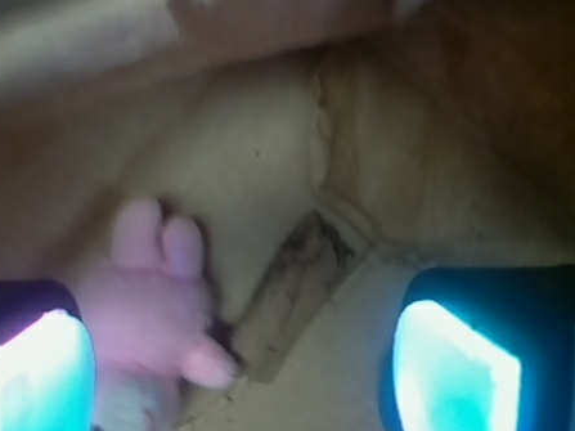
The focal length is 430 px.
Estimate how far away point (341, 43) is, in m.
0.138
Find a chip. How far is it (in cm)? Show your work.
Position in the image: (290, 290)
Opposite edges: (238, 363), (338, 232)
Span in pixels = √((338 − 238)² + (363 − 232)²) = 165 px
Physical span ≈ 5.4 cm
Distance from the camera = focal length × physical span ÷ span in pixels = 430 × 5.4 ÷ 165 = 14.1 cm
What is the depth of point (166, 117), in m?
0.142
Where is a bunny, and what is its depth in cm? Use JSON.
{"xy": [160, 296], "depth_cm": 12.4}
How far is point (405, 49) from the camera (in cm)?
13.7
